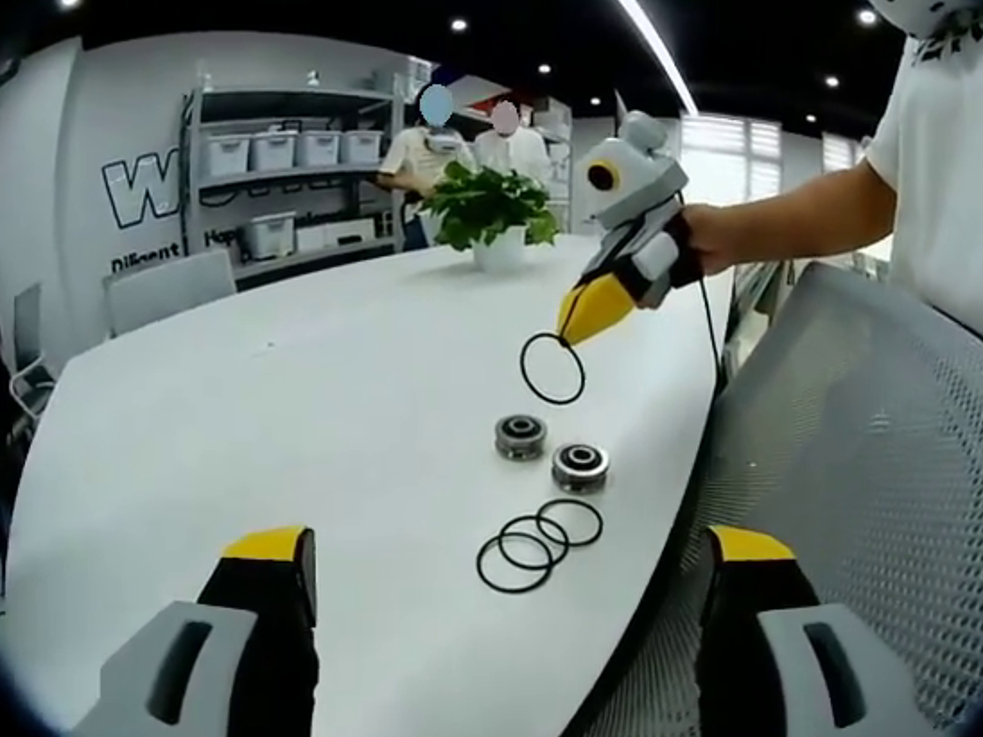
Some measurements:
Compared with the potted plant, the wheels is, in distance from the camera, closer.
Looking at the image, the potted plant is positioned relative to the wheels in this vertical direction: up.
